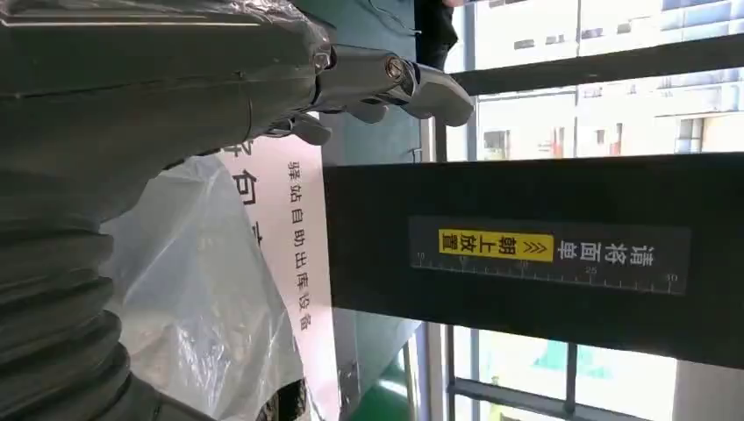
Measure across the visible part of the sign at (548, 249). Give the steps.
True size ≈ 4.5 cm
Endpoints: (546, 281), (550, 223)
Apparent size = √((550 − 546)² + (281 − 223)²) = 58 px
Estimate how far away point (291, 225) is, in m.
0.322
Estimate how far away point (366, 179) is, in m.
0.345
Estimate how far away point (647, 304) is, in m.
0.255
